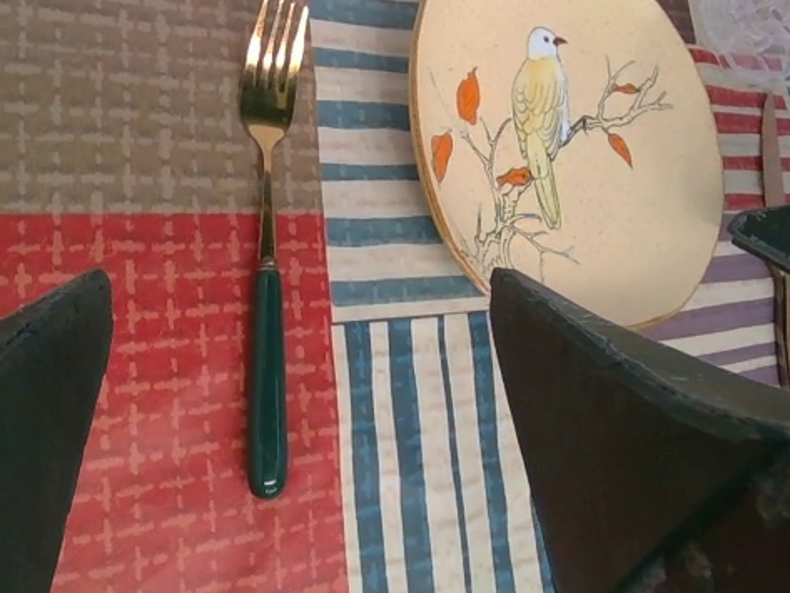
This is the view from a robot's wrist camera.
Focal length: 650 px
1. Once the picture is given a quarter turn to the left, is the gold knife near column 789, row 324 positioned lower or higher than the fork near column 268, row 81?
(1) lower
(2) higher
(2) higher
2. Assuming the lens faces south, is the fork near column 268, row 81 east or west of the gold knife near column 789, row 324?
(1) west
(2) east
(2) east
